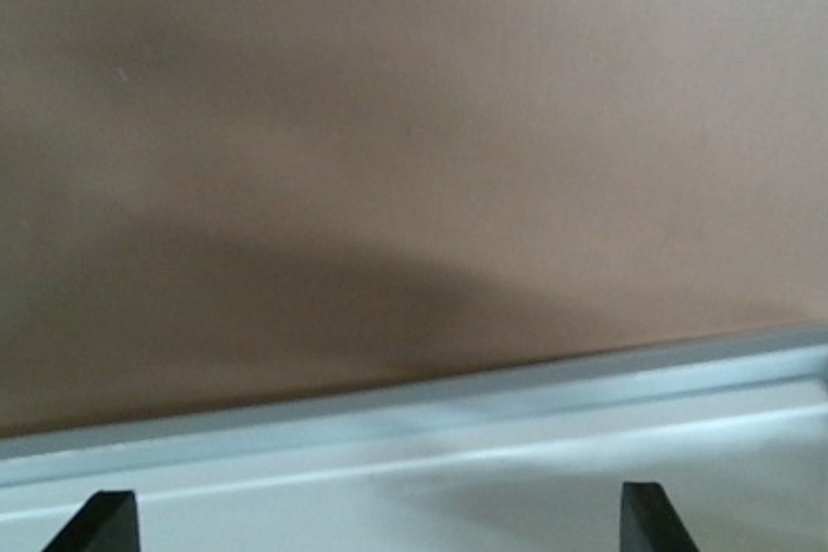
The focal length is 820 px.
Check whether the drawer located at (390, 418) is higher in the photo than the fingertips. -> Yes.
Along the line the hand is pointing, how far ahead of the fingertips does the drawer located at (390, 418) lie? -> 44 millimetres.
